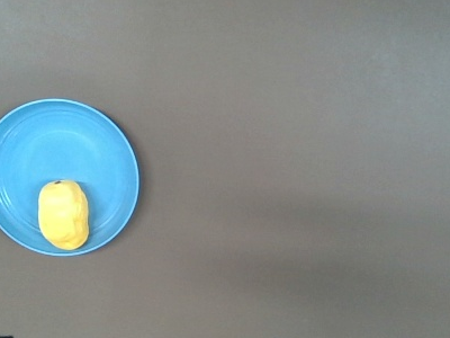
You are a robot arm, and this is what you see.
how far away is the plate from the camera in this shot
(Unit: mm)
about 548 millimeters

the potato how wide
(Unit: mm)
about 59 millimeters

Okay, and how long is the potato? (Unit: mm)
about 86 millimeters

For this image, determine the depth of the potato. (Unit: mm)
about 520 millimeters

